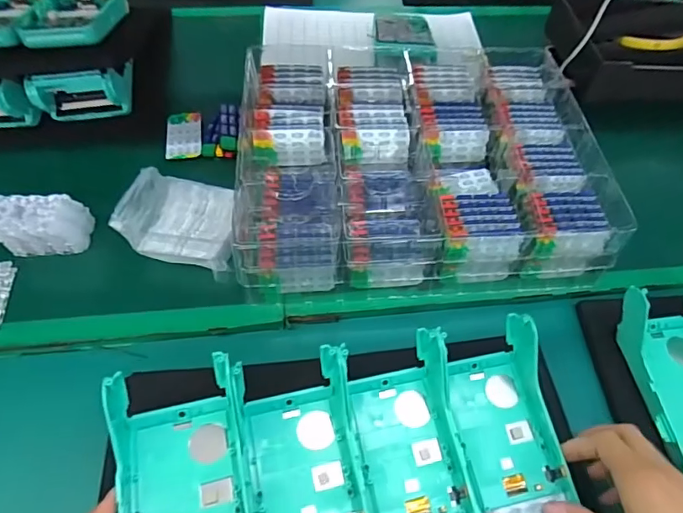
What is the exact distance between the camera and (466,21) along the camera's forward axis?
0.683 m

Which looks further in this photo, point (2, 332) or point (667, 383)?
point (2, 332)

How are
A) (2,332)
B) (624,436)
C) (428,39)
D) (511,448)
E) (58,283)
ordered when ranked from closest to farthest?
(624,436) < (511,448) < (2,332) < (58,283) < (428,39)

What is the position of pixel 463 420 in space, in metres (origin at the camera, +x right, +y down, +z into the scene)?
(0.097, 0.130, 0.371)

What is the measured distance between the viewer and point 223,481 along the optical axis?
33.5 cm

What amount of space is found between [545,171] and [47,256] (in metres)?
0.474

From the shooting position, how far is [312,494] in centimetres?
34.2

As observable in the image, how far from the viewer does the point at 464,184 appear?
45.5 centimetres

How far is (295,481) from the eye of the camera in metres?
0.346

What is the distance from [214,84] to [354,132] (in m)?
0.292

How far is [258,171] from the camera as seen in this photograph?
0.458m

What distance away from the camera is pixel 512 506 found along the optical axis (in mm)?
336

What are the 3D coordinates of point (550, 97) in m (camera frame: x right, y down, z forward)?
(0.228, -0.173, 0.499)

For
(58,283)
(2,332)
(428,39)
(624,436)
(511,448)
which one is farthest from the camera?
(428,39)

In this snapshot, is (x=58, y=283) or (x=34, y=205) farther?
(x=58, y=283)

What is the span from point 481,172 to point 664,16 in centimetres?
44.8

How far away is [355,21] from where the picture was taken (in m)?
0.674

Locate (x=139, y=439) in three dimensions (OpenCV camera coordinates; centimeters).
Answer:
(-14.0, 12.7, 34.7)

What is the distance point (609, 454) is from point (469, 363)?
124mm

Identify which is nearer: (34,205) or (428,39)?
(34,205)

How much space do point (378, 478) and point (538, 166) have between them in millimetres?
310

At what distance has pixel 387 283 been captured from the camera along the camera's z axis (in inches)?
17.13

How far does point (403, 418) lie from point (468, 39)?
0.534 m
